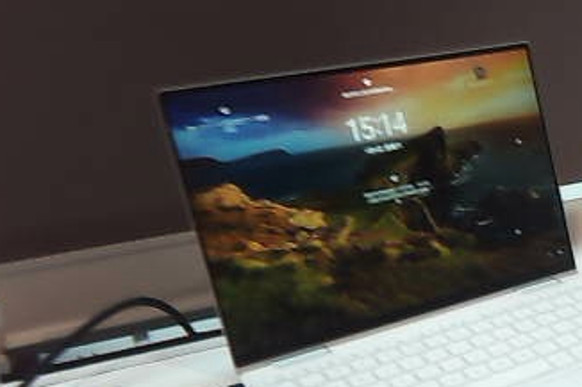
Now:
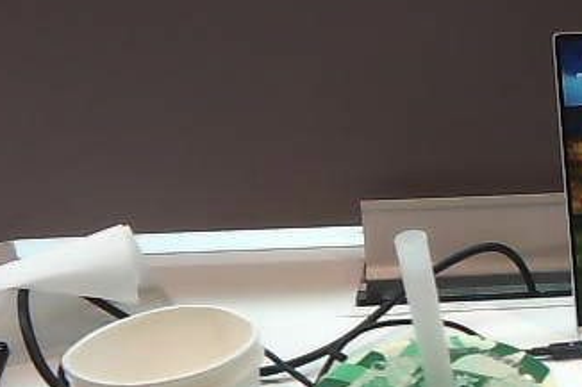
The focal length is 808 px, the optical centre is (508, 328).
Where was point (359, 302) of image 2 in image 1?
[1, 377]
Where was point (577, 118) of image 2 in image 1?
[196, 170]
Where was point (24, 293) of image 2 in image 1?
out of view
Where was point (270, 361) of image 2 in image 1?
out of view
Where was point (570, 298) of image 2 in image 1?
[225, 340]
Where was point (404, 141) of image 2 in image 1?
[22, 197]
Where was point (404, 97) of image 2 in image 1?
[12, 152]
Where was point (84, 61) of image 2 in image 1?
out of view
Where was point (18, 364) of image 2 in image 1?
out of view
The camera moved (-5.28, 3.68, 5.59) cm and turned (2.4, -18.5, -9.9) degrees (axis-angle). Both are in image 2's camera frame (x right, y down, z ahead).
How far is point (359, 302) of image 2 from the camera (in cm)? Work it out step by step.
In image 1: (1, 377)
Lens distortion: small
With the camera's turn undone = (1, 377) rotated by (-2.4, 18.5, 9.9) degrees = (308, 347)
Parallax in x = 308 - 359 = -51 px
Pixels from centre = 308 - 508 = -200 px
Depth = (focal length · move right - pixels from centre · move ahead) / parallax = (808 · (-5.28) - (-200) · 5.59) / (-51) = (-4266.24 - (-1118)) / (-51) = -3148.24 / (-51) = 61.7 cm
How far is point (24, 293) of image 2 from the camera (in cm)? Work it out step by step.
In image 1: out of view, so can't triangulate
Depth ≈ 50.2 cm
